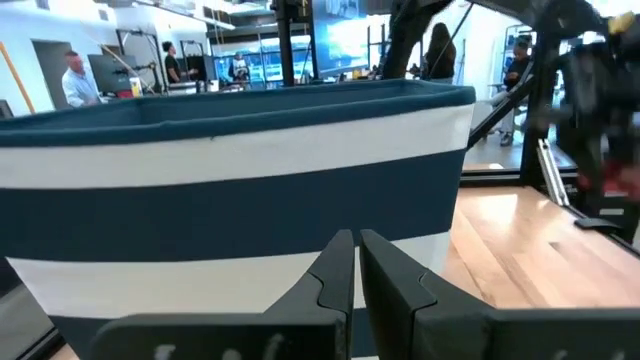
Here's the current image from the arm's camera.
I want to know how far the spot at (375,236) is from the spot at (80,305).
A) 29 cm
B) 14 cm
Answer: A
How long would a straight line from the spot at (129,233) to the spot at (251,235) be?
A) 4 cm
B) 9 cm
Answer: B
What is the distance between the spot at (185,224) and the spot at (534,156), measured point to point?
A) 153 cm
B) 72 cm
Answer: B
Find which of the spot at (292,125) and the spot at (129,233) lies farther from the camera.
A) the spot at (292,125)
B) the spot at (129,233)
Answer: B
Estimate how far from the lens the spot at (80,305) is.
A) 14 cm
B) 7 cm
C) 4 cm
D) 27 cm
Answer: D
